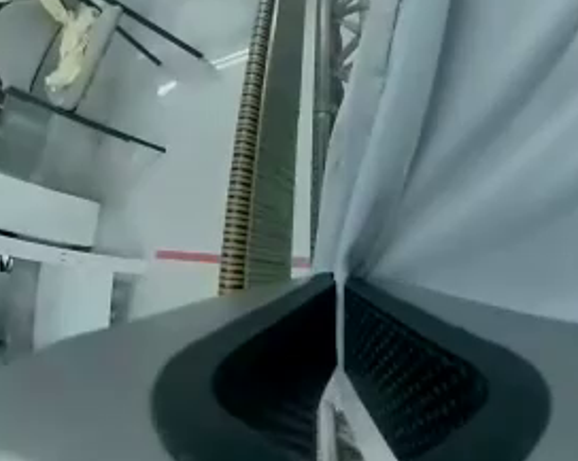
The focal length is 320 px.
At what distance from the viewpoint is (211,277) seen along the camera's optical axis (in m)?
1.186

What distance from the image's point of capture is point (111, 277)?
46.79 inches

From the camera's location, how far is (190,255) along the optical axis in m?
1.242

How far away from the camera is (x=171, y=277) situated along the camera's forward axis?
1.276 metres

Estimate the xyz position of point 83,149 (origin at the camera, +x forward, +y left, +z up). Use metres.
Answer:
(1.721, 1.215, 0.396)

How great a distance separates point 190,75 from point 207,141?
1.299ft

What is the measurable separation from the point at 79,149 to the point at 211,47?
1059 mm

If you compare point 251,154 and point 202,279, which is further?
point 202,279

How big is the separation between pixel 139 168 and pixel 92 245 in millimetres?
463

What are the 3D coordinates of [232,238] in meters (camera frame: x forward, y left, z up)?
(0.203, 0.034, -0.006)

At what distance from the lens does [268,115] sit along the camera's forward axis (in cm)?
21.1

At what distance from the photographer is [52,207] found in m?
1.367

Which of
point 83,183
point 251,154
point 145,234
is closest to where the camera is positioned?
point 251,154

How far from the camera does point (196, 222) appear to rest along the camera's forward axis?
124.4 centimetres

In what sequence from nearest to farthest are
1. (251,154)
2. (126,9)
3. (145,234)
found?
1. (251,154)
2. (126,9)
3. (145,234)

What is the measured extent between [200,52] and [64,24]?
2.074 ft

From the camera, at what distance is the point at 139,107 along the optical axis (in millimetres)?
1520

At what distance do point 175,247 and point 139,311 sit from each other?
32.5 centimetres

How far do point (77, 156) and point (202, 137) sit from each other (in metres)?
1.029

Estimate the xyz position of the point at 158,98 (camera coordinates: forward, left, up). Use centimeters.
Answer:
(145.4, 66.6, 61.1)

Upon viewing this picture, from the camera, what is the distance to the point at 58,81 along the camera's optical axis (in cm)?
97.7

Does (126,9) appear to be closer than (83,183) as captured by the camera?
Yes

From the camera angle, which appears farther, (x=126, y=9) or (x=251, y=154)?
(x=126, y=9)
